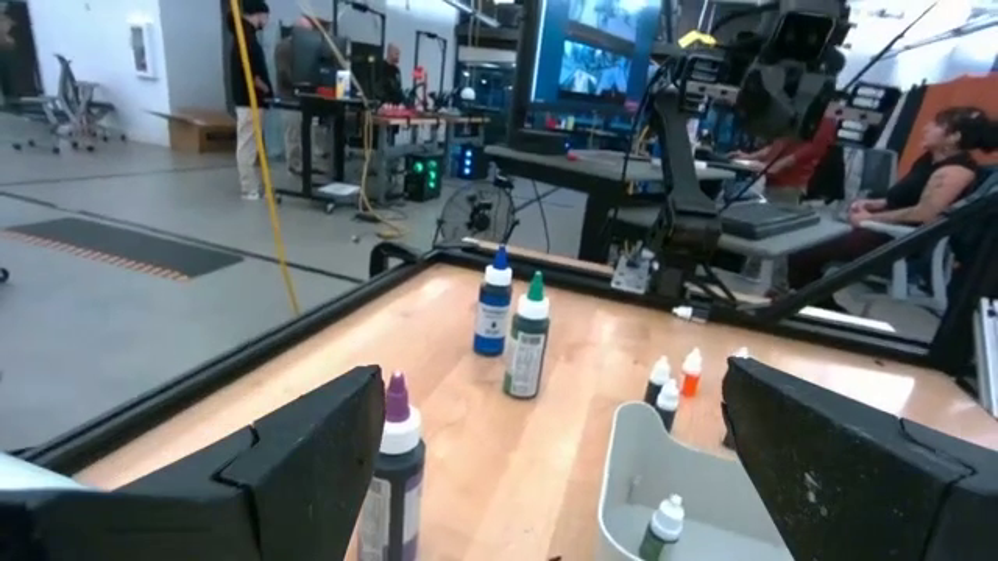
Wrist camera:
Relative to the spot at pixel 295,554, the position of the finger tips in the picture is higher.
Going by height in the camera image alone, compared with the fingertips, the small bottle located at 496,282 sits higher.
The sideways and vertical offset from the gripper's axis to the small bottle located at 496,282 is 0.018 metres to the left and 0.112 metres down.
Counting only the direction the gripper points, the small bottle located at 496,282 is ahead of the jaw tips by 0.373 metres.
